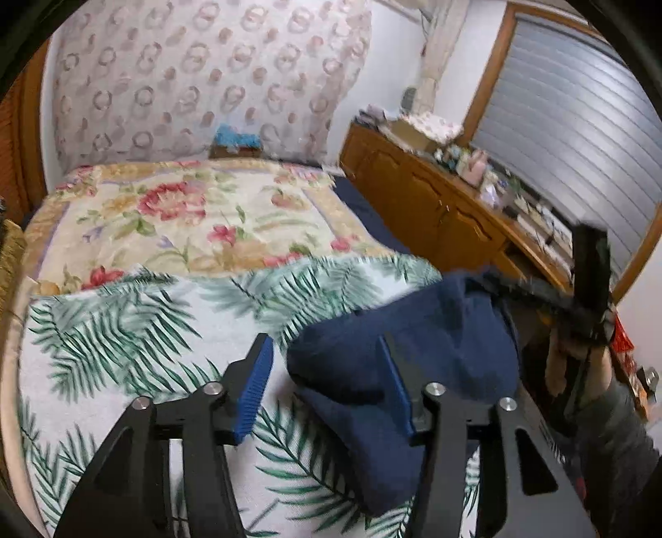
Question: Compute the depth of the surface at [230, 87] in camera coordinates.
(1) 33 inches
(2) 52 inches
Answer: 2

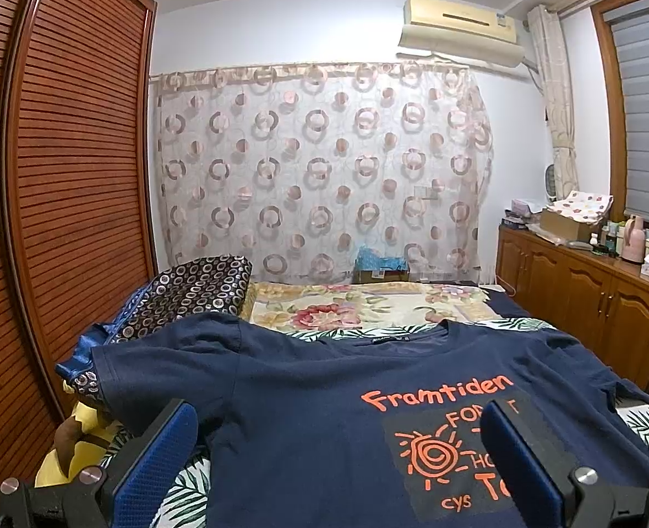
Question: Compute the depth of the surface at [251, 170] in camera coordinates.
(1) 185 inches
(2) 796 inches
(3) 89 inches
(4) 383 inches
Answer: 3

